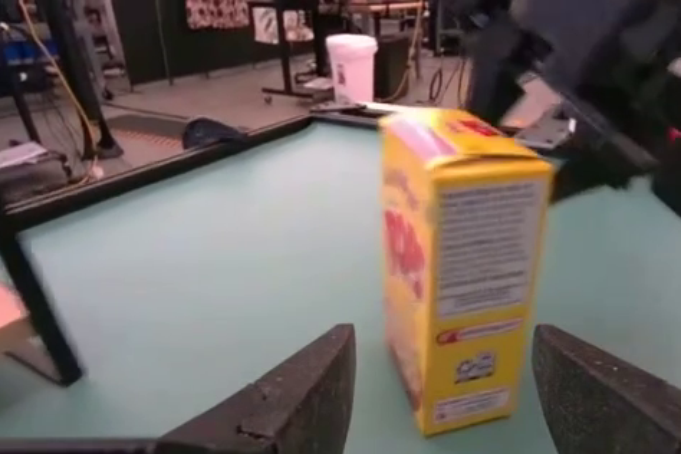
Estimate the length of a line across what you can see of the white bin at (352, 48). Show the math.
True size ≈ 36.5 cm
Edge pixels: (332, 68), (372, 68)
Apparent size = 372 − 332 = 40 px
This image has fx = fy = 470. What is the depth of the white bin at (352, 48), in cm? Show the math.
Depth = focal length × true size / apparent size = 470 × 36.5 / 40 = 428.9 cm
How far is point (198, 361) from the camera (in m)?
0.246
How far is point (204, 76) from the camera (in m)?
5.594
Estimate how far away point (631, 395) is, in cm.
7.0
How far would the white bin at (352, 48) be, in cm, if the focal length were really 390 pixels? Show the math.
Depth = focal length × true size / apparent size = 390 × 36.5 / 40 = 355.9 cm
